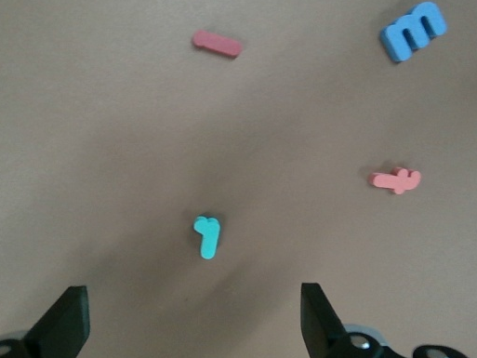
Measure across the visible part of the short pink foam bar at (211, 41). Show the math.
Actual size ~ 2.9 cm
Endpoints: (193, 36), (241, 50)
Apparent size = sqrt((241 - 193)**2 + (50 - 36)**2) = 50 px
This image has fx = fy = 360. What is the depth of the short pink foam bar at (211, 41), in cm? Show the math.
Depth = focal length * actual size / apparent size = 360 * 2.9 / 50 = 20.9 cm
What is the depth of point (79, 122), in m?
0.211
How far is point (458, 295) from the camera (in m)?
0.274
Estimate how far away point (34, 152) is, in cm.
21.1
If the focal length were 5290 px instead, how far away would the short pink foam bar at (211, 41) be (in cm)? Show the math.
Depth = focal length * actual size / apparent size = 5290 * 2.9 / 50 = 306.8 cm
